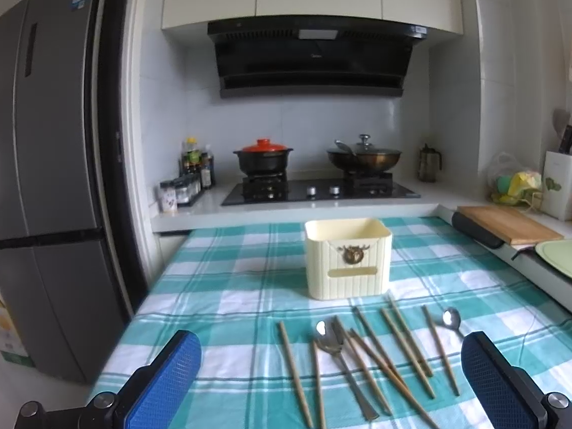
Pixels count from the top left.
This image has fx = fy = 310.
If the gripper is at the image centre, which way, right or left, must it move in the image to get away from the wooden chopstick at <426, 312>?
left
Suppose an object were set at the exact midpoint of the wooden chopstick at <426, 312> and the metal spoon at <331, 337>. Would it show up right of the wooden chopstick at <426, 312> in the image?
no
